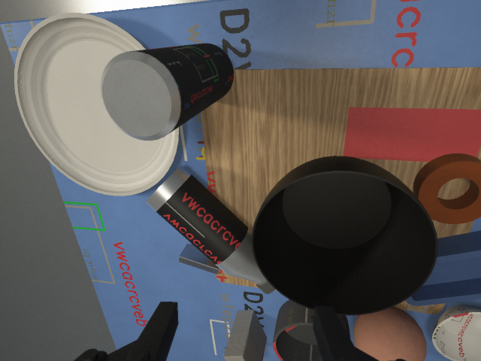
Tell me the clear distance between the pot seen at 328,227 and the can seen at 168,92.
about 8.7 cm

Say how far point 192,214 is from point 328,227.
about 14.9 cm

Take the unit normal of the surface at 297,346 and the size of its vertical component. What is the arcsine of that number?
about 2 degrees

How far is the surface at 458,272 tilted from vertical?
about 90 degrees

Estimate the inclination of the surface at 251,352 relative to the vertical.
about 0 degrees

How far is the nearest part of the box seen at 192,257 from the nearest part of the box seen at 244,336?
about 8.9 cm

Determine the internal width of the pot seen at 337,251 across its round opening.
about 14.6 cm

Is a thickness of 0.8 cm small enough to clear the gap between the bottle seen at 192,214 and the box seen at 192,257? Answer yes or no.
yes

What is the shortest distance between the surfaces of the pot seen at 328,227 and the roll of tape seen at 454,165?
about 1.2 cm

